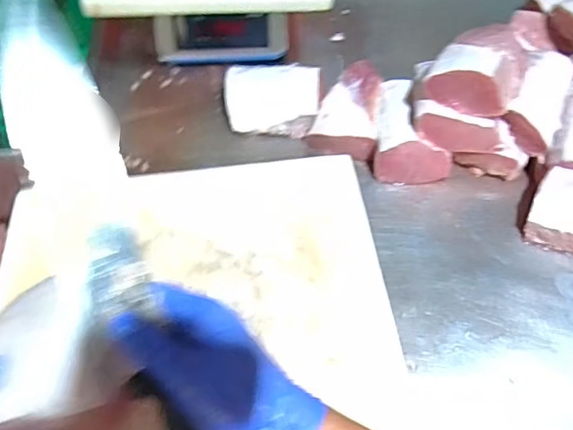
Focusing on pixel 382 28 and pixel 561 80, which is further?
pixel 382 28

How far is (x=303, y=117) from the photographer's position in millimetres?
844

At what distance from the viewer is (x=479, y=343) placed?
668 millimetres

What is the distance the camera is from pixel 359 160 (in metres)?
0.828

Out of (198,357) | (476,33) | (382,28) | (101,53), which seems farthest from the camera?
(382,28)

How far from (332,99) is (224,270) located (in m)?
0.420

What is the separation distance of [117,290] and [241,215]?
264 millimetres

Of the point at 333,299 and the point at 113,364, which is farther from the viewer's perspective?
the point at 333,299

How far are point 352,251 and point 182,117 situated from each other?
482mm

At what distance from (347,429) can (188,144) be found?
639 millimetres

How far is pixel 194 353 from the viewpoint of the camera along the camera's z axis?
0.301 m

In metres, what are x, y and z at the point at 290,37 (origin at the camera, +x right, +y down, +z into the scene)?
(0.008, -0.340, 0.993)

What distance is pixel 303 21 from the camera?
1006 mm

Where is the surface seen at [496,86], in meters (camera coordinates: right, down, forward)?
(0.286, -0.175, 0.705)

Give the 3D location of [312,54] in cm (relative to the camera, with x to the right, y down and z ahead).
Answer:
(5.2, -32.1, 103.5)

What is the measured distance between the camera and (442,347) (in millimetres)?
662

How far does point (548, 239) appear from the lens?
741mm

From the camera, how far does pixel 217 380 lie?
29.5 centimetres

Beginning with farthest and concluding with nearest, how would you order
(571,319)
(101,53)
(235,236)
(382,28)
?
(382,28), (101,53), (571,319), (235,236)

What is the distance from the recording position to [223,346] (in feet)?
0.983

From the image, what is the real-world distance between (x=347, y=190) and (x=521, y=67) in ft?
1.280

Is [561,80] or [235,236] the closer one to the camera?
[235,236]

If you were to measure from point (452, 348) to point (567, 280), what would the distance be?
205 mm
